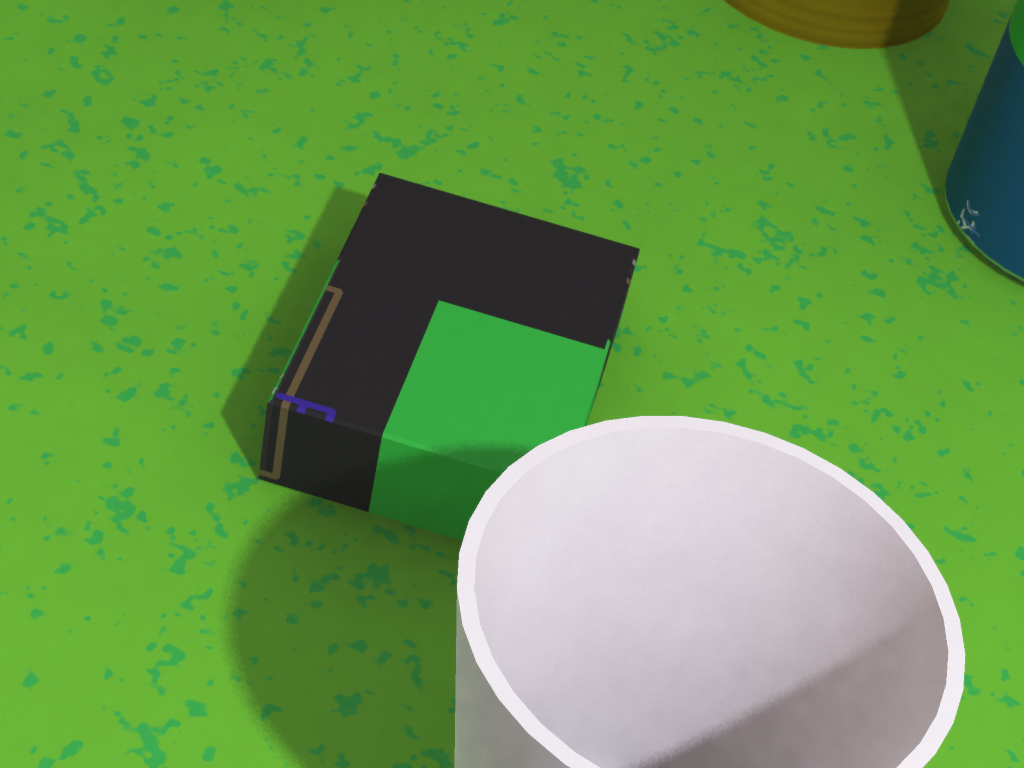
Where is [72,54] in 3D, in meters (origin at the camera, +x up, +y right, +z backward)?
(0.094, -0.126, -0.588)

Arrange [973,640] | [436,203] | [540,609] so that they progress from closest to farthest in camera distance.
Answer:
[540,609] → [973,640] → [436,203]

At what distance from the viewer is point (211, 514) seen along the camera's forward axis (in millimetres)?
477

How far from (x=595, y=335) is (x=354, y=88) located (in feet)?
0.458

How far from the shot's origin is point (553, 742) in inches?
12.96

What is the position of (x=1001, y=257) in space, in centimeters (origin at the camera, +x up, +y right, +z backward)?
(3.6, 13.8, -58.1)

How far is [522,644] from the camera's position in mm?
402

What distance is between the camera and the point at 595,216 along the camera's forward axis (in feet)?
1.889

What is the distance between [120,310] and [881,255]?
0.215 meters

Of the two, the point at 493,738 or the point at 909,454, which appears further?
the point at 909,454

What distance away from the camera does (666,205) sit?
584 mm

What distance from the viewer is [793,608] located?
15.71 inches

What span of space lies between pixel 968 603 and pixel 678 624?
0.371ft

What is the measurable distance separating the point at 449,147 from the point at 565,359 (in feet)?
0.381

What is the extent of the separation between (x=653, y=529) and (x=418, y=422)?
88 mm

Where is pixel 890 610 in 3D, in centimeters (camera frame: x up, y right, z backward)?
(-4.2, 7.0, -37.8)

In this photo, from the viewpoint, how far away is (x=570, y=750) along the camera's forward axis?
0.329 metres

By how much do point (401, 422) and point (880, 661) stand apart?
0.136m

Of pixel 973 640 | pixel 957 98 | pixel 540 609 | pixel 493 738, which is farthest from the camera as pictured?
pixel 957 98

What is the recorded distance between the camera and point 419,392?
0.477m

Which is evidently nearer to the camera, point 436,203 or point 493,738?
point 493,738

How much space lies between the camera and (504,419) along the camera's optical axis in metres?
0.475
